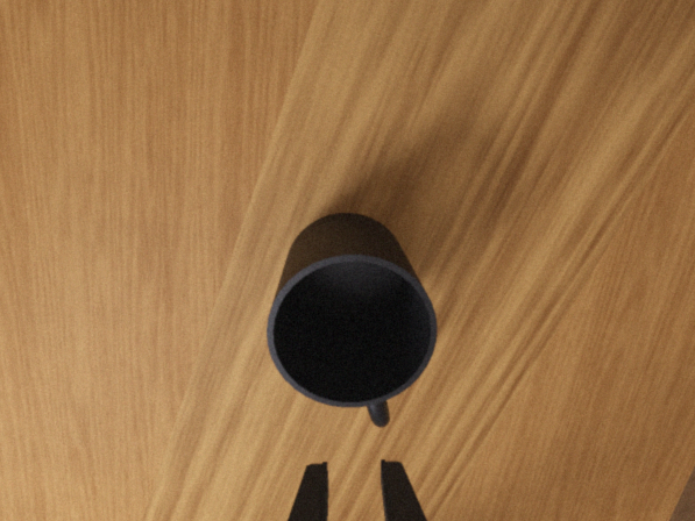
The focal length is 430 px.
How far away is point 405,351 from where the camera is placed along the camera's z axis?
0.226 m

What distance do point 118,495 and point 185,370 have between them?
128 millimetres

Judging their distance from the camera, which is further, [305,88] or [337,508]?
[337,508]

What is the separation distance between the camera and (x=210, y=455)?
0.322m

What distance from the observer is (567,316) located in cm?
29.7

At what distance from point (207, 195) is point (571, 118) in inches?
8.72

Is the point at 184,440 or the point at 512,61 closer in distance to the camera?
the point at 512,61

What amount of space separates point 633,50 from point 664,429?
272mm

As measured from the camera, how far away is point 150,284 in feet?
0.912

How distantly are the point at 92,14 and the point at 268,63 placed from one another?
0.096m

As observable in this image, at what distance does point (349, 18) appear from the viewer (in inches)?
9.22

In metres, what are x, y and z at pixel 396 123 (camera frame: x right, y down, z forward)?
(0.029, -0.080, 0.252)

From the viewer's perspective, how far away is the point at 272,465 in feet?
1.074

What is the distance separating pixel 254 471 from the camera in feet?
1.077

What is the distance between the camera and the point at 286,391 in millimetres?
307

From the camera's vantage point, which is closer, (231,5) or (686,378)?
(231,5)

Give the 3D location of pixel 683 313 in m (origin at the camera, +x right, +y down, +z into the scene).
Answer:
(0.231, 0.036, 0.300)
